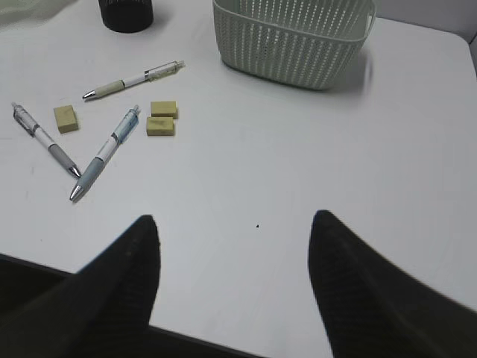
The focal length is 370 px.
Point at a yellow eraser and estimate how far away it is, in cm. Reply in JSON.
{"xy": [67, 122], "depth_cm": 42.2}
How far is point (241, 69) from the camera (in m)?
0.512
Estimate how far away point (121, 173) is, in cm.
40.0
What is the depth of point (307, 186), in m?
0.411
